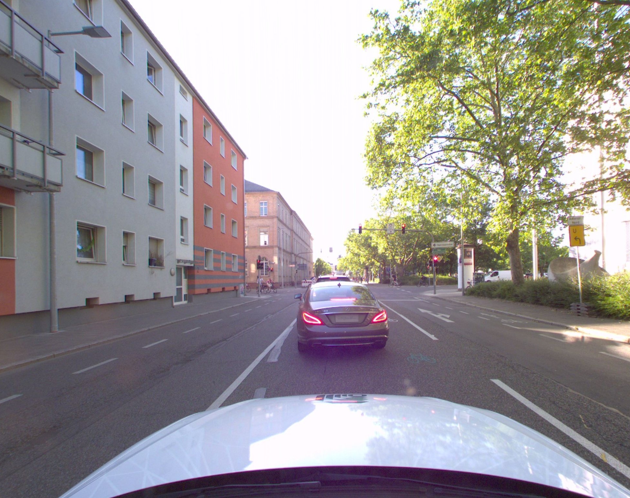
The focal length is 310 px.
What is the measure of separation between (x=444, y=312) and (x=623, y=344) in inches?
255

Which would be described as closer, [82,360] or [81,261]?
[82,360]

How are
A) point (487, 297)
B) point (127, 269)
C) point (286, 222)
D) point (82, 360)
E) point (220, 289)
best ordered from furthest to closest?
1. point (286, 222)
2. point (220, 289)
3. point (487, 297)
4. point (127, 269)
5. point (82, 360)

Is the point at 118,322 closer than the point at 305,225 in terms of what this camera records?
Yes

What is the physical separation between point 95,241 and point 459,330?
12745mm

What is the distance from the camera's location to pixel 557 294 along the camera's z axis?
1192 cm

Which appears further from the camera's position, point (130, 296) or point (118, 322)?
point (130, 296)

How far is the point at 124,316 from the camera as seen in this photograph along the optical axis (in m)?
13.0

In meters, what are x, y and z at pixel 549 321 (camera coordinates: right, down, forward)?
(7.74, 2.33, 9.69)

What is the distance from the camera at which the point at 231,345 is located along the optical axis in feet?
24.6

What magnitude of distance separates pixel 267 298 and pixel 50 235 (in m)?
16.1

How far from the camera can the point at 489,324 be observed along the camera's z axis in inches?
378

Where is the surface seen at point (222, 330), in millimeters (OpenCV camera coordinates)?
(-2848, 2518, 9824)

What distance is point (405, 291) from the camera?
99.8 ft

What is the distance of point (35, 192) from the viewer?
30.1 ft

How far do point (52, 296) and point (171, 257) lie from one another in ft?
22.7

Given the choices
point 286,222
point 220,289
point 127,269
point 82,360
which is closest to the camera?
point 82,360

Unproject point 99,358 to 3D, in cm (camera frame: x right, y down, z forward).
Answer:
(-442, 225, 665)

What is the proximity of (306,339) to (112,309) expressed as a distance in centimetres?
1011

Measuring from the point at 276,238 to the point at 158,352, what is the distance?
38570mm

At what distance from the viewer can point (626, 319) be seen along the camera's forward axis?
8.82 meters

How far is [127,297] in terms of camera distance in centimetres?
1339

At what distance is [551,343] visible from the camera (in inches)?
262
